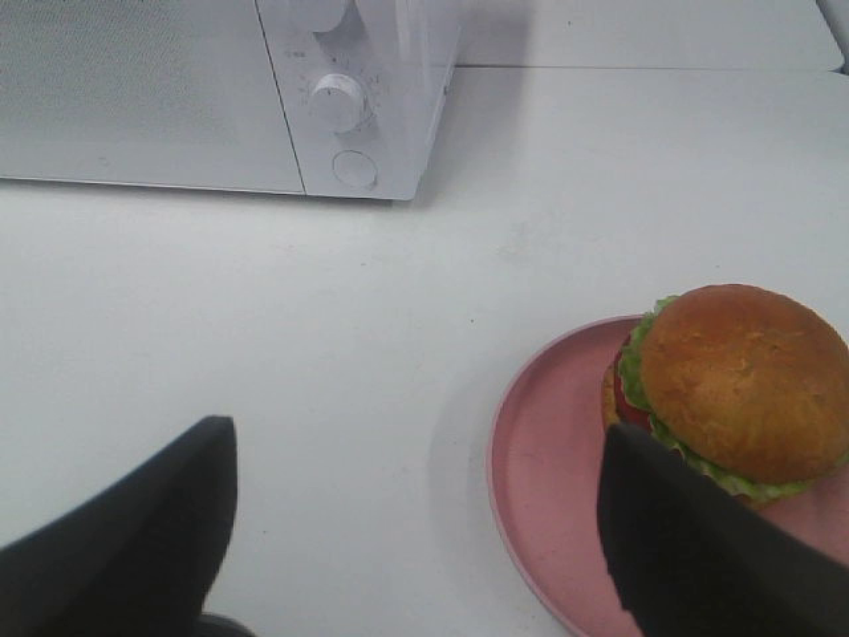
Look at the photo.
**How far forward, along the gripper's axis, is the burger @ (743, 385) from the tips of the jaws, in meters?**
Roughly 0.160 meters

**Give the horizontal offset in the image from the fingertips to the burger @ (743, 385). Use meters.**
Right: 0.145 meters

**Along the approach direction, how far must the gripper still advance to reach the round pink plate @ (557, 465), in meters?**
Roughly 0.216 meters

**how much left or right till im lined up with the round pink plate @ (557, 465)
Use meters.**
Right: 0.080 meters

